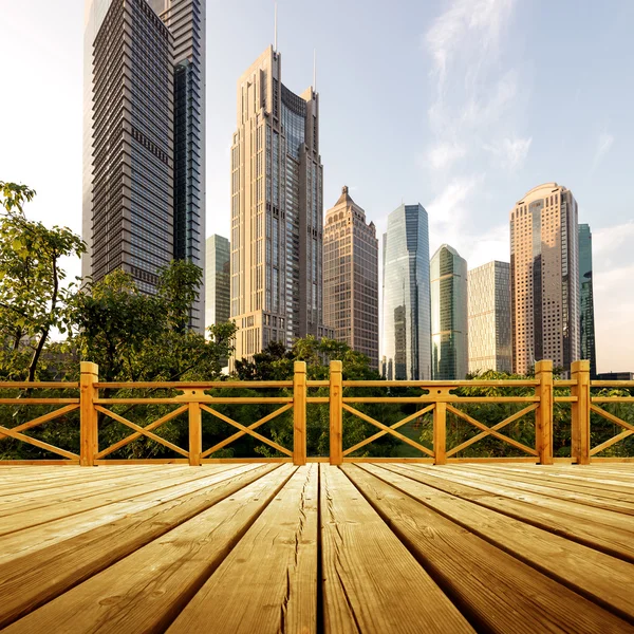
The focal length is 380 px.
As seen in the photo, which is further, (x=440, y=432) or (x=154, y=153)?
(x=154, y=153)

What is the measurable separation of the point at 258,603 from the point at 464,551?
0.75m

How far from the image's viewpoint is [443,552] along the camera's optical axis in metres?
1.26

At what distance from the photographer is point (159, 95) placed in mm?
79312

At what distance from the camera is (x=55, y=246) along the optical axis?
718cm

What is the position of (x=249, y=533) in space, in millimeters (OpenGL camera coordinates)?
(-270, -868, -1531)

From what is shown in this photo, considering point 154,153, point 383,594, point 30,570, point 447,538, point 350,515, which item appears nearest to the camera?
point 383,594

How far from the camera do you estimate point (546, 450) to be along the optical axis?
4.93 m

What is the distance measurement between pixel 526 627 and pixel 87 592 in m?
1.04

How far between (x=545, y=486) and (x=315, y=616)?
2.55 meters

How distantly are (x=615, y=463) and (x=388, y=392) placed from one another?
128ft

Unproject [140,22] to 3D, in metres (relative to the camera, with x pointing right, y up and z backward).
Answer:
(-34.53, 57.41, -74.38)

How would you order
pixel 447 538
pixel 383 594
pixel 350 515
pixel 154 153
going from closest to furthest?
pixel 383 594 < pixel 447 538 < pixel 350 515 < pixel 154 153

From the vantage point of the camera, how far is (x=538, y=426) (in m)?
5.07

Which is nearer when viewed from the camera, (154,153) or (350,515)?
(350,515)

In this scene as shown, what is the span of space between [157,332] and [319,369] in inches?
554

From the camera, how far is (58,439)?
27.3ft

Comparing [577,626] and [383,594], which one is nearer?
[577,626]

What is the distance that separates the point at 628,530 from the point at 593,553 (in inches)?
17.5

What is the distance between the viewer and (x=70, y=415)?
984 cm

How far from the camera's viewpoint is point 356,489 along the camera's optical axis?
2.60 meters

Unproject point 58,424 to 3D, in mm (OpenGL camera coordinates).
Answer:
(-6189, -2569, -9133)

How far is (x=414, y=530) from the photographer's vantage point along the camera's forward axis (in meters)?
1.52
